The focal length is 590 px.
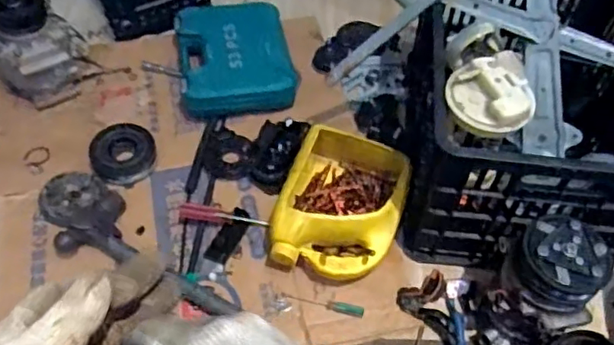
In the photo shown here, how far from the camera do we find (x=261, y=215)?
0.953 m

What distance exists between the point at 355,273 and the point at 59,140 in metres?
0.576

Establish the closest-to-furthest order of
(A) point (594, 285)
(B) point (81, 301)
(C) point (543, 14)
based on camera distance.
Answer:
1. (B) point (81, 301)
2. (A) point (594, 285)
3. (C) point (543, 14)

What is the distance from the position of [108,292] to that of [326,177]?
26.46 inches

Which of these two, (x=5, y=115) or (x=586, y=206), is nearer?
(x=586, y=206)

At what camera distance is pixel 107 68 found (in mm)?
1174

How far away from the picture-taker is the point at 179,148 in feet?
3.460

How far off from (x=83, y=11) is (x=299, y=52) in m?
0.520

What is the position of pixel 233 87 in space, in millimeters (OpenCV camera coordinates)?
(-129, -148, 1064)

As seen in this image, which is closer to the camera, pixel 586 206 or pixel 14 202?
pixel 586 206

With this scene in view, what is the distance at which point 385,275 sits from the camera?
2.914ft

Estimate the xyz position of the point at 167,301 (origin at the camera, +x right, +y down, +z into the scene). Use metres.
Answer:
(-0.091, 0.085, 0.388)

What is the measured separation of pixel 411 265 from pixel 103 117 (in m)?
0.611

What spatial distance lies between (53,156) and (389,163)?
56.7 cm

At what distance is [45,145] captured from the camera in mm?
1041

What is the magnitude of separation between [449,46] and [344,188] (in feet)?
1.150

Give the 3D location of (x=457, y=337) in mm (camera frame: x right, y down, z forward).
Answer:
(218, 238, 830)

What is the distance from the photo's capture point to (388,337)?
83.9 cm

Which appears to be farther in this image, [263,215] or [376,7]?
[376,7]

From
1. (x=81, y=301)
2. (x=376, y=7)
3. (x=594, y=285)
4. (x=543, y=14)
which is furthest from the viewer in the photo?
(x=376, y=7)

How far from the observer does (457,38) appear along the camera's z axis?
3.571 ft

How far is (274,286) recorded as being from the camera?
0.881 m

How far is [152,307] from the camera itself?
38.0 cm
